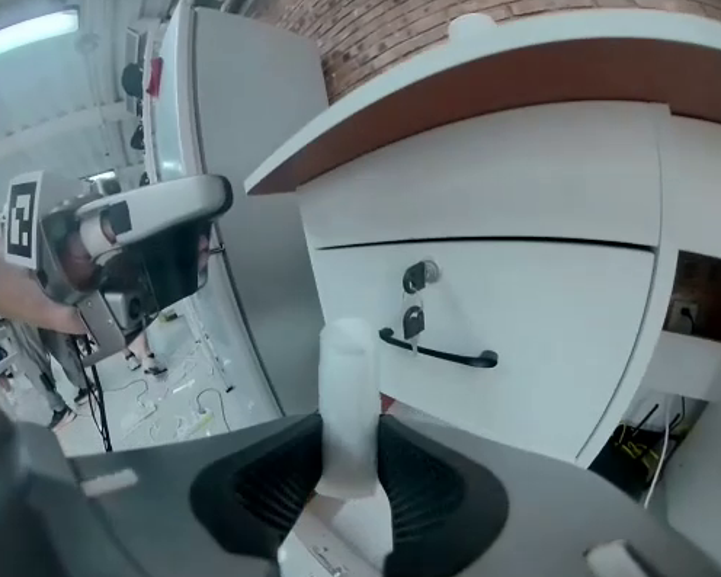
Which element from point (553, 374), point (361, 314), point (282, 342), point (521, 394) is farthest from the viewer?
point (282, 342)

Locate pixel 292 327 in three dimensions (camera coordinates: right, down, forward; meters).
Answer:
(-0.207, 0.118, 0.647)

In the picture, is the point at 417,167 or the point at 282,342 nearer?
the point at 417,167

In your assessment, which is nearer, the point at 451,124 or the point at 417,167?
the point at 451,124

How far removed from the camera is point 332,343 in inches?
4.00

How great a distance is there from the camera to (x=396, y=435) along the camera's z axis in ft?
0.256

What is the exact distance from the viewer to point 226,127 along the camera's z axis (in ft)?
1.497

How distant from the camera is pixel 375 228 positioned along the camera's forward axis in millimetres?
203

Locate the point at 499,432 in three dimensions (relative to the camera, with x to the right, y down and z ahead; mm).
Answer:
(139, 138, 169)

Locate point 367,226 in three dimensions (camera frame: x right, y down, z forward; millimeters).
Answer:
(6, -60, 209)

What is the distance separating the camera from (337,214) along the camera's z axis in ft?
0.752

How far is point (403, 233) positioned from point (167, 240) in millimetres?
174

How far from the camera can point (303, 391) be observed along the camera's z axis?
0.690 metres

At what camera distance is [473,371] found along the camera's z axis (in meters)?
0.176

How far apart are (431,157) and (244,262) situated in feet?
1.694

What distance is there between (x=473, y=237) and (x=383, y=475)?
159 millimetres

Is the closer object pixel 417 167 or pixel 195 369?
pixel 417 167

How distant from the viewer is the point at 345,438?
0.090 meters

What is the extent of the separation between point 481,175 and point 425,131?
2.06 inches

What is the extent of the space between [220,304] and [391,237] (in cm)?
48.0

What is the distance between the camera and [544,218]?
11.1 cm

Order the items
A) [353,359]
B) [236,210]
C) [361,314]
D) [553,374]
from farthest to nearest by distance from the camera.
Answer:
[236,210] > [361,314] > [553,374] > [353,359]

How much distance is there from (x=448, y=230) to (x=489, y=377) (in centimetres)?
12.8
